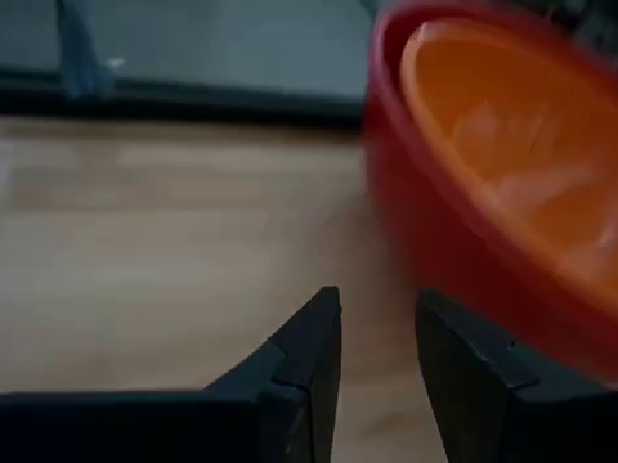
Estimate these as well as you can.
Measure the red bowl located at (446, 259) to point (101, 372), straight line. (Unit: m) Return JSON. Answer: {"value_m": 0.153}
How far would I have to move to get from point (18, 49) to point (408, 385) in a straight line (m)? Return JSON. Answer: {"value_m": 0.309}
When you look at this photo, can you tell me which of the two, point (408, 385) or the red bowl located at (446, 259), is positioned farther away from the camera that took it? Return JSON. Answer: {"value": "point (408, 385)"}
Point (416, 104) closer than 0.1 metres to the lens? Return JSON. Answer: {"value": false}
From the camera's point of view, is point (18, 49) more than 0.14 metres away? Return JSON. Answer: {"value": true}
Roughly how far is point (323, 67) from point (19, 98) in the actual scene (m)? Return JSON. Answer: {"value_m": 0.224}
